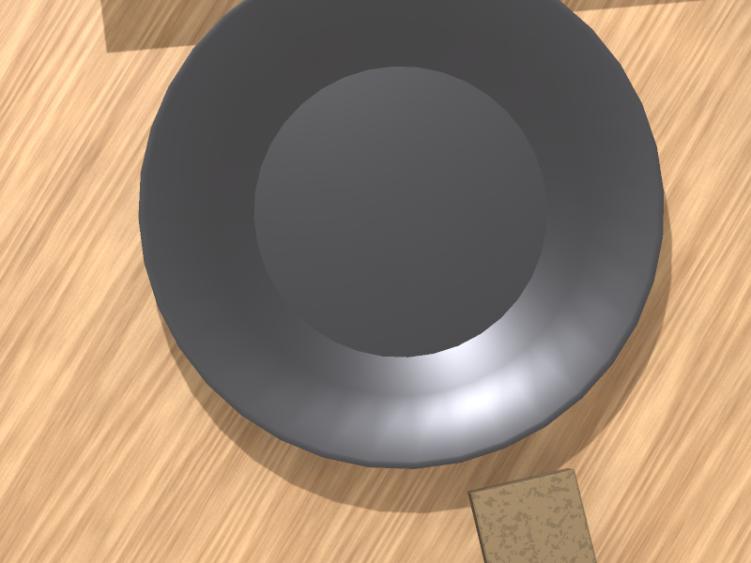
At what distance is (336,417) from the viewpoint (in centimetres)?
71.6

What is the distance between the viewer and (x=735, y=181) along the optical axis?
74.1 cm

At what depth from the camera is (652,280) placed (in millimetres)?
714

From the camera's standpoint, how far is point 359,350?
73.0 centimetres

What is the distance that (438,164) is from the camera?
0.737 metres

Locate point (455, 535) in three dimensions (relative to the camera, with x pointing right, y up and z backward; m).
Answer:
(0.034, -0.108, -0.728)

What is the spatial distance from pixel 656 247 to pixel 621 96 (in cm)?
6.6

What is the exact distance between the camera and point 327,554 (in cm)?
72.7

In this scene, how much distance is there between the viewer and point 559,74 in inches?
28.74

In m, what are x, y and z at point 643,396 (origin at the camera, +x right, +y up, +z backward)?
(0.115, -0.049, -0.733)

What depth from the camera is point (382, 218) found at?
28.95 inches

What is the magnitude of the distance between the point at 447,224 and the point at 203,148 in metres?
0.110

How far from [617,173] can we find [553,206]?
0.031m

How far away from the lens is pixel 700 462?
0.731m

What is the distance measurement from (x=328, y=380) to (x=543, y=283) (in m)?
0.101

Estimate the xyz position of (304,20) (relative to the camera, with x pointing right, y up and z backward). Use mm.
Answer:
(-30, 112, -731)

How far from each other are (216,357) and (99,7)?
0.541ft

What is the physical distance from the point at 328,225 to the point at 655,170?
14.1cm
